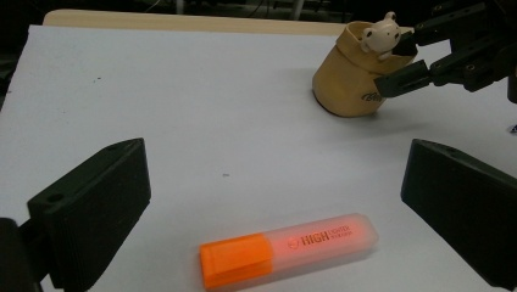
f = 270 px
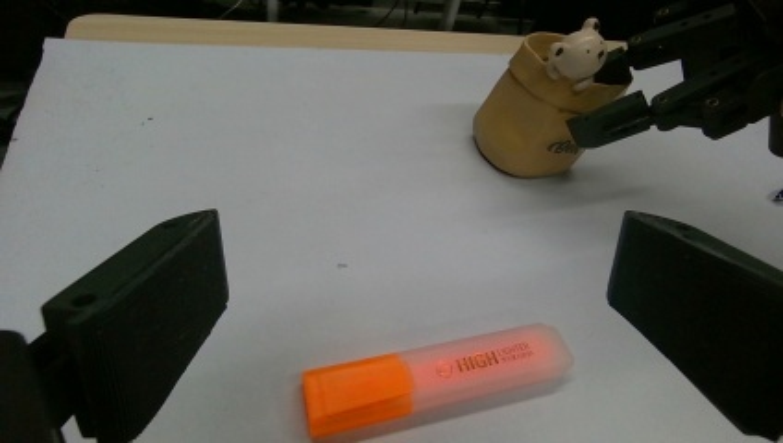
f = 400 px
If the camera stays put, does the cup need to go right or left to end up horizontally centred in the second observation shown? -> left
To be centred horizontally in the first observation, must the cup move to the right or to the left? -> left
